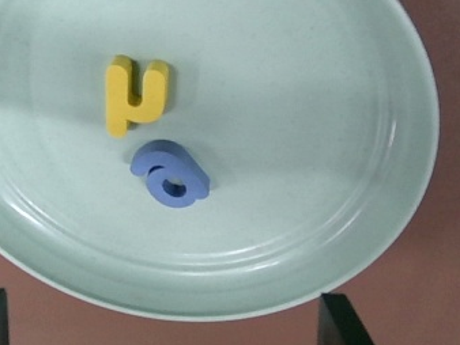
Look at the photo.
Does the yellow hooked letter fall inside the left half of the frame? Yes.
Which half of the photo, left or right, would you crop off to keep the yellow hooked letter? Right.
